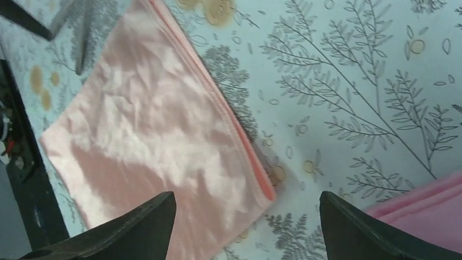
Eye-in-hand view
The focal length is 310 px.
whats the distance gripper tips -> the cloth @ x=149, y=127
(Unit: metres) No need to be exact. About 0.18 metres from the cloth @ x=149, y=127.
